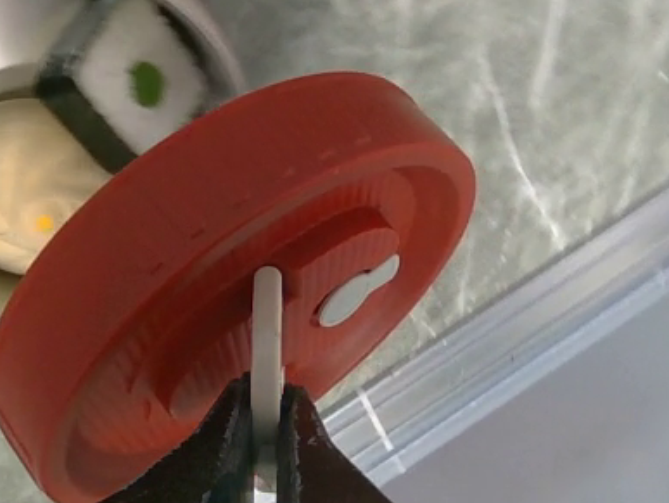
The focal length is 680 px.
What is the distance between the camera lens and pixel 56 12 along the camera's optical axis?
0.714ft

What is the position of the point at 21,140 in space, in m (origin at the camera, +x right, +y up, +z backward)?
(-0.093, 0.033, -0.200)

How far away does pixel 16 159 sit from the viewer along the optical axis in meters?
0.199

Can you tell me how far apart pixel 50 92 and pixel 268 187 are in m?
0.121

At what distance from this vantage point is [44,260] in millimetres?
106

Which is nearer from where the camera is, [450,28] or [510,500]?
[450,28]

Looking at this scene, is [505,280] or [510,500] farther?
[510,500]

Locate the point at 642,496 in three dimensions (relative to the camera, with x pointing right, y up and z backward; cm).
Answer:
(30.5, -24.3, -66.3)

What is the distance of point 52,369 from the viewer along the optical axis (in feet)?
0.344

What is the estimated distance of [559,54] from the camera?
1.078ft

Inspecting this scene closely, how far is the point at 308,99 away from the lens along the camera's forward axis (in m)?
0.116

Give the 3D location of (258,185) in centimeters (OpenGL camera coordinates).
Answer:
(-1.2, 1.0, -10.5)

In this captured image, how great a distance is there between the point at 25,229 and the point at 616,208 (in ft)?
1.083

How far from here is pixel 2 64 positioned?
0.219 metres

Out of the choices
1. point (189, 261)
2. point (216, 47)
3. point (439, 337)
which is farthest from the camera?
point (439, 337)

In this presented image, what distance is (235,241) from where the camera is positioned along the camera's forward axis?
10.6cm

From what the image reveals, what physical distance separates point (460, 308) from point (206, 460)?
31.0cm

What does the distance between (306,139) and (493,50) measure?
223 millimetres

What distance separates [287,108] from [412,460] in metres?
0.372

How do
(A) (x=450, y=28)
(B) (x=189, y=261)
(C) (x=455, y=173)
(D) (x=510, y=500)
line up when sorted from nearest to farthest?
(B) (x=189, y=261) → (C) (x=455, y=173) → (A) (x=450, y=28) → (D) (x=510, y=500)

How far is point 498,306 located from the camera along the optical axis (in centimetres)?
40.3
